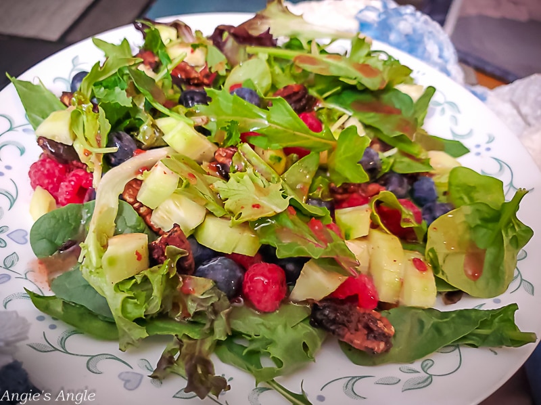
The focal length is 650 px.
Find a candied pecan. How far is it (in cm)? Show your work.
Position in the image: (354, 325)
Endpoints: (312, 308), (391, 342)
Size in pixels = √((391 − 312)² + (342 − 308)²) = 86 px
True size ≈ 3.1 cm
Depth = focal length × true size ÷ size in pixels = 650 × 3.1 ÷ 86 = 23.4 cm
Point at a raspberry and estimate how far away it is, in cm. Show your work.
Position in the image: (264, 286)
Endpoints: (262, 263), (268, 311)
Size in pixels = √((268 − 262)² + (311 − 263)²) = 48 px
True size ≈ 1.8 cm
Depth = focal length × true size ÷ size in pixels = 650 × 1.8 ÷ 48 = 24.4 cm
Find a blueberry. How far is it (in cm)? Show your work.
Position in the image: (222, 275)
Endpoints: (202, 263), (241, 286)
Size in pixels = √((241 − 202)² + (286 − 263)²) = 45 px
True size ≈ 1.7 cm
Depth = focal length × true size ÷ size in pixels = 650 × 1.7 ÷ 45 = 24.6 cm
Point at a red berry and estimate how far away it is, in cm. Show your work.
Position in the image: (358, 290)
Endpoints: (339, 286), (377, 296)
Size in pixels = √((377 − 339)² + (296 − 286)²) = 39 px
True size ≈ 1.5 cm
Depth = focal length × true size ÷ size in pixels = 650 × 1.5 ÷ 39 = 25.0 cm
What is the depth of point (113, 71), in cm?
28.5
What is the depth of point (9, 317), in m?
0.22
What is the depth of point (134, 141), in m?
0.28
